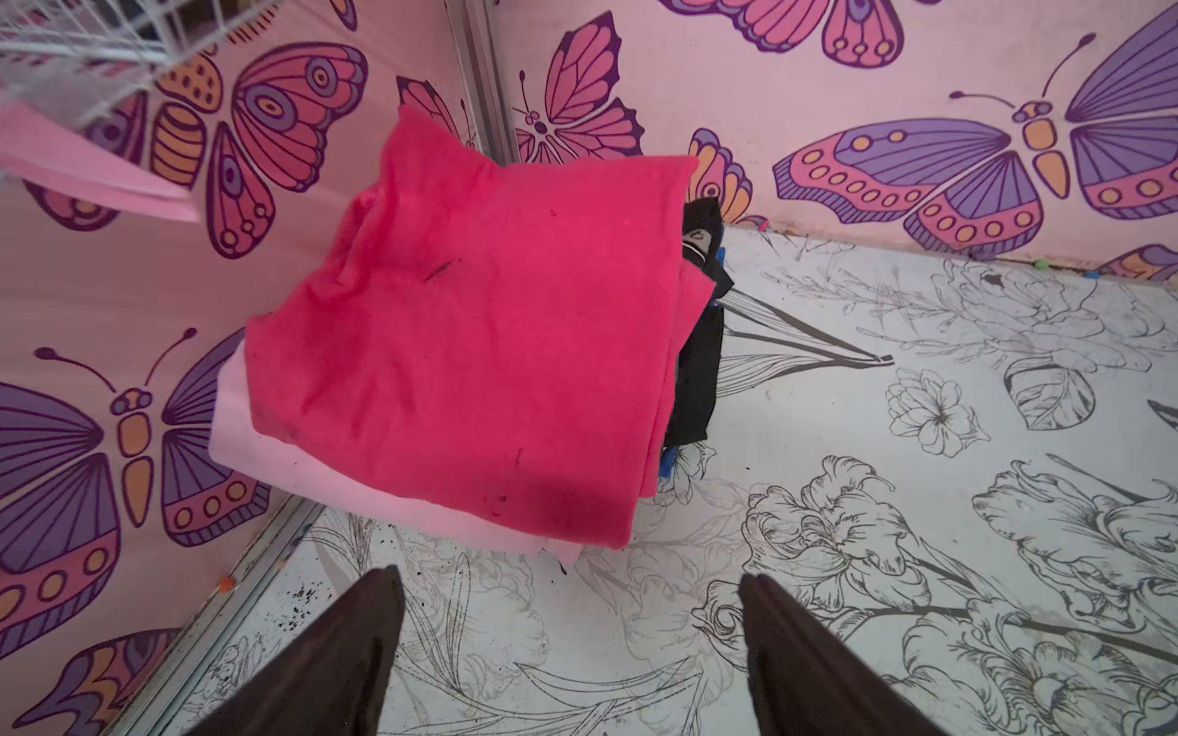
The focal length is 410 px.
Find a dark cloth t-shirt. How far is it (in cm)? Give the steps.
Location: (697, 375)
Endpoints: (691, 443), (712, 197)
Apparent size = sqrt((712 - 691)^2 + (443 - 197)^2) = 247 px
Actual size: about 18.2 cm
Depth = focal length * actual size / apparent size = 410 * 18.2 / 247 = 30.2 cm
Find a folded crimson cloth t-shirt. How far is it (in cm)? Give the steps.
Location: (485, 332)
Endpoints: (309, 276), (676, 379)
Apparent size = sqrt((676 - 309)^2 + (379 - 276)^2) = 381 px
Actual size: about 19.6 cm
Depth = focal length * actual size / apparent size = 410 * 19.6 / 381 = 21.1 cm
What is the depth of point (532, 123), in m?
0.457
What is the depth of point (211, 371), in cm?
26.2
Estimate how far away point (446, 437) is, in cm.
19.8
